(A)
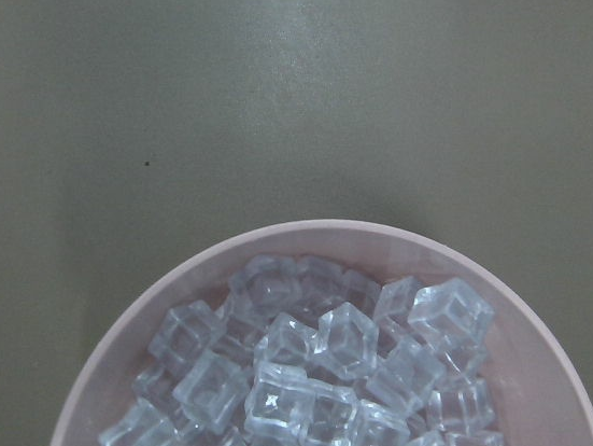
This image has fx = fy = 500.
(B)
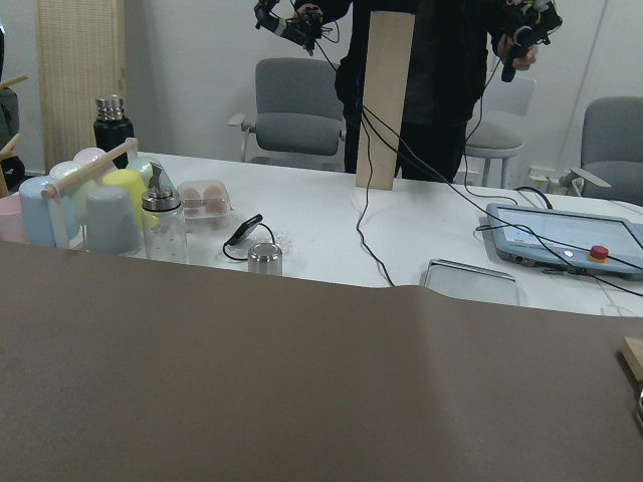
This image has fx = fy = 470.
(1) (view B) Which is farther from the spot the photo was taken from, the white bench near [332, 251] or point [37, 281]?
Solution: white bench near [332, 251]
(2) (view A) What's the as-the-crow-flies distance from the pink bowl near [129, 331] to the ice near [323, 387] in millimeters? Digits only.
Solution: 86
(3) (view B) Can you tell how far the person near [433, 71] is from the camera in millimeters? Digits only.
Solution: 1255
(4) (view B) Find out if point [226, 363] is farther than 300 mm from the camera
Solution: Yes.
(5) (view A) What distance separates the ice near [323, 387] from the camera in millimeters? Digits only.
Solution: 216
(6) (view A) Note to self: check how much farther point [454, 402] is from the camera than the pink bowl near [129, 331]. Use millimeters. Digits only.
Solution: 38
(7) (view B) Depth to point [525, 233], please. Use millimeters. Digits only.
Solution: 910
